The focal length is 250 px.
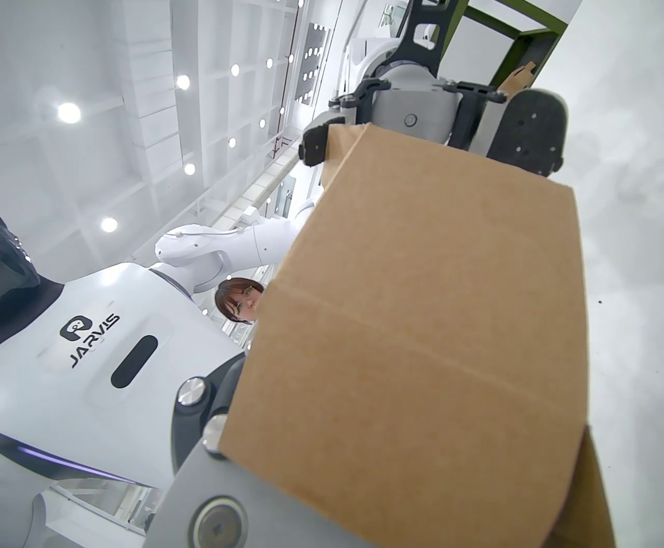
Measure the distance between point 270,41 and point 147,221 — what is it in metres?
4.461

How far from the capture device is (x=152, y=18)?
316.4cm

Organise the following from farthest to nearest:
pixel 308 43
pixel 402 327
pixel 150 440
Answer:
pixel 308 43 → pixel 150 440 → pixel 402 327

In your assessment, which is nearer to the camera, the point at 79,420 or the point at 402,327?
the point at 402,327

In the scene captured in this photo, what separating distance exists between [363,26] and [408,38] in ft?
22.811

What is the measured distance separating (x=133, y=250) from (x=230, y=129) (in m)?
3.051

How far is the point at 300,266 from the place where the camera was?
0.061 m

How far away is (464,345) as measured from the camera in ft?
0.173

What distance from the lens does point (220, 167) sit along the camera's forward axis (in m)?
5.338

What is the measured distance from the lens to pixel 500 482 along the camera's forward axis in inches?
1.75

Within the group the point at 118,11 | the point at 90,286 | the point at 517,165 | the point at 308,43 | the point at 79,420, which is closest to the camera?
the point at 517,165

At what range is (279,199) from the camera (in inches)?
260.95

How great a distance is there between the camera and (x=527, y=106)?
0.117 m

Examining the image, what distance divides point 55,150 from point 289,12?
17.315ft

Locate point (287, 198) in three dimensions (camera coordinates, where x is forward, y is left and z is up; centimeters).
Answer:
(657.6, 89.3, 177.0)

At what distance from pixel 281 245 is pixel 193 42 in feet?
16.334

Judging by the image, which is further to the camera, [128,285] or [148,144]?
[148,144]

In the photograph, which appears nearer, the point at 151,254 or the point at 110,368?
the point at 110,368

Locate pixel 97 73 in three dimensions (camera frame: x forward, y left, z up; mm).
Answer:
(3014, 2972, 2576)

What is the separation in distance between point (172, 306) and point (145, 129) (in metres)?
4.749

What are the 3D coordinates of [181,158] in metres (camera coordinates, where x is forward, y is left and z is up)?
(4.450, 2.536, 1.967)

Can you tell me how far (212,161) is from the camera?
16.840ft

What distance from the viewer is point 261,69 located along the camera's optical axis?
16.648 feet
